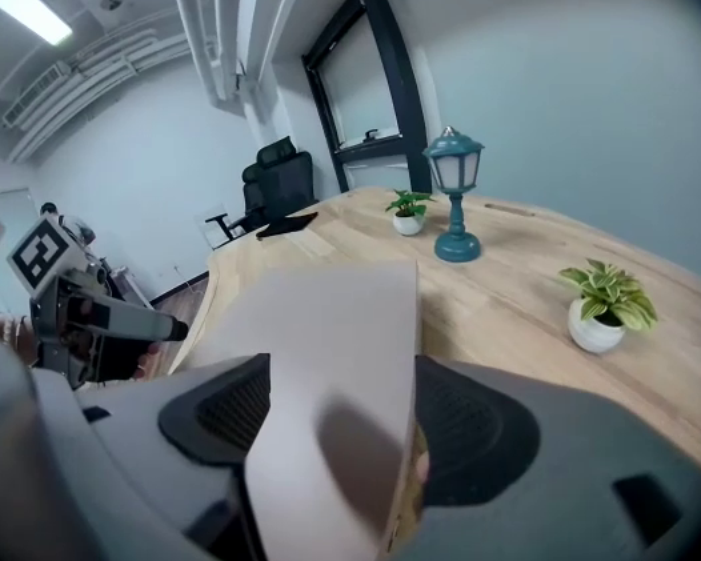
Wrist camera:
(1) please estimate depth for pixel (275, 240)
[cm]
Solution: The depth is 58.5 cm.
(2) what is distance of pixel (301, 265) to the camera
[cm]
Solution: Depth: 40.9 cm.
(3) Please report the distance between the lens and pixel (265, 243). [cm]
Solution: Its depth is about 59.1 cm.
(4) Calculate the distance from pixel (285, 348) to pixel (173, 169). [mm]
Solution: 2743 mm
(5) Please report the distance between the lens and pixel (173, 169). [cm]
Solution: Its depth is about 158.3 cm.
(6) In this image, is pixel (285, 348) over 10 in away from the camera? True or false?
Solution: False.
